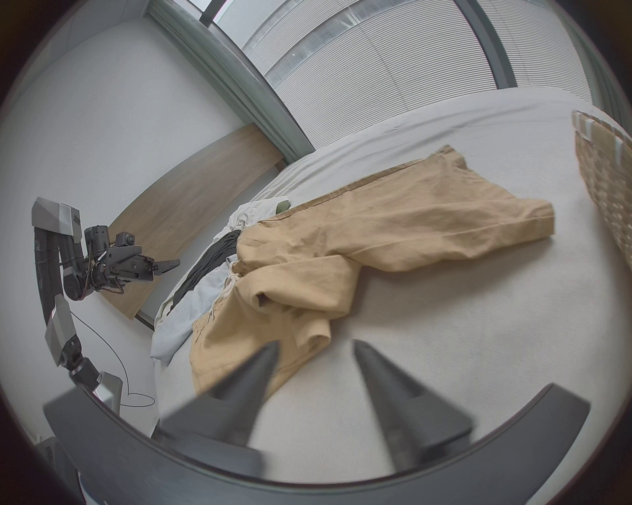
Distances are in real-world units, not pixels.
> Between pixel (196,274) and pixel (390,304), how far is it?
About 0.525 m.
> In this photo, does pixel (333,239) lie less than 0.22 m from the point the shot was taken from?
yes
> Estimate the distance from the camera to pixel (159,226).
That's 0.687 m.
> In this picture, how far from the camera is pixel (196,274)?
Pixel (196,274) sits about 0.445 m away.
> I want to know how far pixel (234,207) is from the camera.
Around 1.018 m.
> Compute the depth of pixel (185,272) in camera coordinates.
About 0.793 m from the camera.
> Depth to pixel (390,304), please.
It's about 0.130 m away.
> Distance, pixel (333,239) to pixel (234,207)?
About 1.069 m, straight-line.
